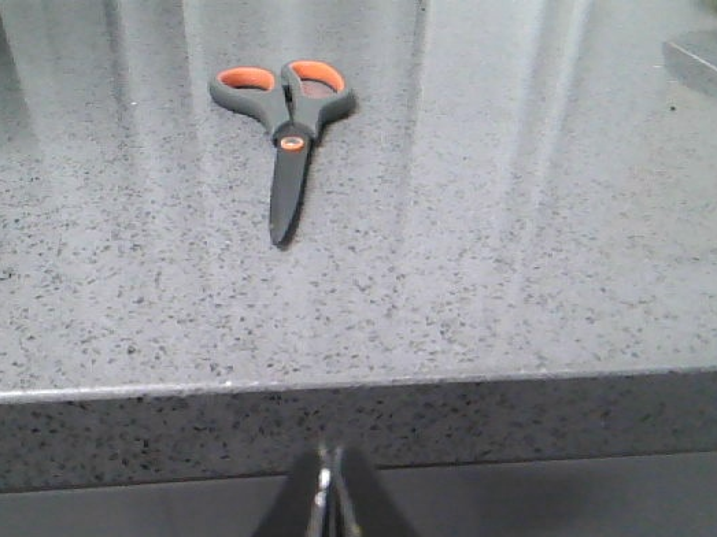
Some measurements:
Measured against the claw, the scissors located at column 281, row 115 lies left.
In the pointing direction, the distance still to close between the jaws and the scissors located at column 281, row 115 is 26.1 centimetres.
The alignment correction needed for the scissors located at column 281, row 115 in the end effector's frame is 2.2 centimetres to the left and 4.5 centimetres up.
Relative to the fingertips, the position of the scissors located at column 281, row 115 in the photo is higher.
